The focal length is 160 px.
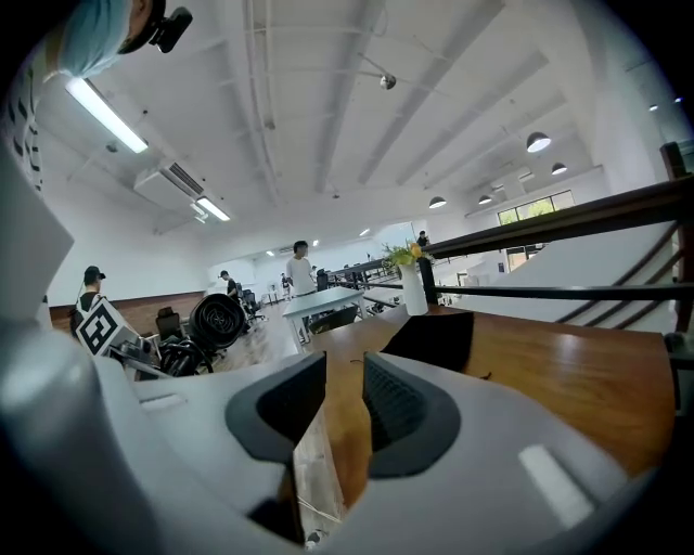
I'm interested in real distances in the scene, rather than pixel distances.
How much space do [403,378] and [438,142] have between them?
5.414 metres

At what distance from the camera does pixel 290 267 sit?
278.6cm

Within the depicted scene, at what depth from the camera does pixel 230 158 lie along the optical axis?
260.2 centimetres

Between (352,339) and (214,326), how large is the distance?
604 mm

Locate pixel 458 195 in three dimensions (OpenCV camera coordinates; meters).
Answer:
(4.474, -3.071, 5.411)

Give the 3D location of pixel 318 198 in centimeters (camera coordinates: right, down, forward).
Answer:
(-85.0, -235.9, 492.8)

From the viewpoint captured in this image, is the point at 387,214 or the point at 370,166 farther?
the point at 387,214

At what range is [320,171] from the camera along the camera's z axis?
13.167 feet

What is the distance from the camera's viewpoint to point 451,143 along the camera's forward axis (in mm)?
3211

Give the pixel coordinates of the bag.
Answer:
(434,339)

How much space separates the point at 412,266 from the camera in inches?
29.77

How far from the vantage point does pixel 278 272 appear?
5277 mm

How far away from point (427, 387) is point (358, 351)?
586 millimetres

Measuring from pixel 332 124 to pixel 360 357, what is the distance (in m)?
3.853

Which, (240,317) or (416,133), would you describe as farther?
(416,133)

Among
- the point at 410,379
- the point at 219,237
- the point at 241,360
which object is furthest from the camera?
the point at 219,237

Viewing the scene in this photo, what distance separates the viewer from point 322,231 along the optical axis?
16.494 ft

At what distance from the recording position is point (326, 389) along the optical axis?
412mm
